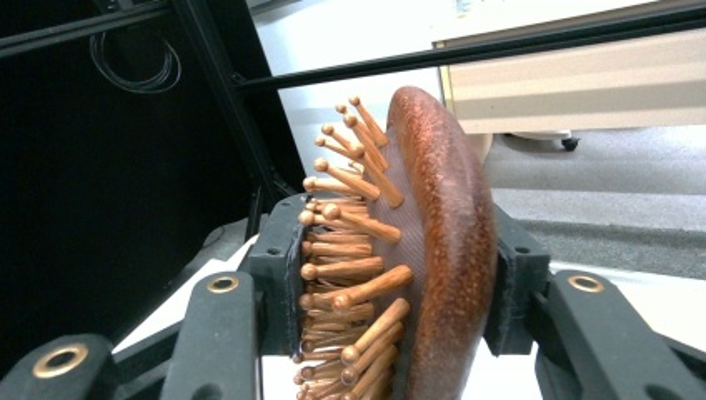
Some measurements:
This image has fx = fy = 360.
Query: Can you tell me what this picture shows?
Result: A wooden hairbrush with round-tipped wooden pins is held between the dark jaws of a gripper, with a black frame and a pale floor behind it.
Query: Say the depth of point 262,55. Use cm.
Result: 125.1 cm
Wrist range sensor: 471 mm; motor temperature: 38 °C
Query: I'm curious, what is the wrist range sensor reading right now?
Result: The wrist range sensor reads 471 mm.
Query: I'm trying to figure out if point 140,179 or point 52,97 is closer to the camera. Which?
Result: point 52,97
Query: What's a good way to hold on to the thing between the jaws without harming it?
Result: Grip it gently but firmly by its solid wooden parts, so the pins don't get bent or pulled out.
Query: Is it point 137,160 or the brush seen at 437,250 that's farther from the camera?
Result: point 137,160
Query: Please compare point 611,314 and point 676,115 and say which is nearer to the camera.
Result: point 611,314
